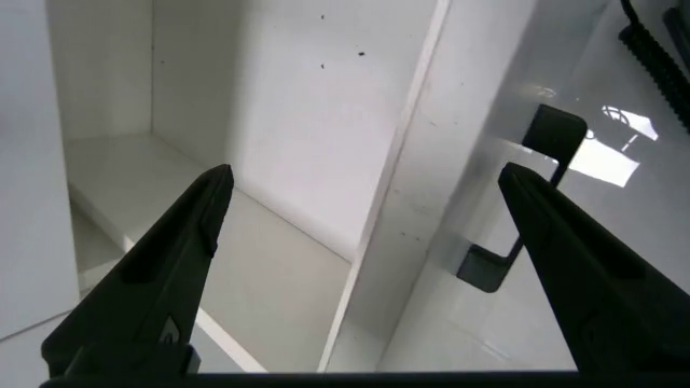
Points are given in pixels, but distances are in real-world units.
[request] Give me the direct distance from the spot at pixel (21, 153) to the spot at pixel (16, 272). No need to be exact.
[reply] Approximately 0.08 m
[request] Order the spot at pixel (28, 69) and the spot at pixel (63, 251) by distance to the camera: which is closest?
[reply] The spot at pixel (28, 69)
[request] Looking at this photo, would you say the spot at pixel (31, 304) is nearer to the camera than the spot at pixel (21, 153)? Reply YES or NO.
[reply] NO
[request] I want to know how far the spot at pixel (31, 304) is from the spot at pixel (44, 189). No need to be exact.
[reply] Approximately 0.09 m
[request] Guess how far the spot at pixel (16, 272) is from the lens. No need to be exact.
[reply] Approximately 0.22 m
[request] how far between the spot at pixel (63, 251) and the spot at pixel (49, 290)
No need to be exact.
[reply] Approximately 0.03 m
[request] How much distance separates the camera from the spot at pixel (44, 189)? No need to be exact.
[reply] Approximately 0.22 m
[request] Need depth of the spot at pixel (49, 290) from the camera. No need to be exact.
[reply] Approximately 0.25 m
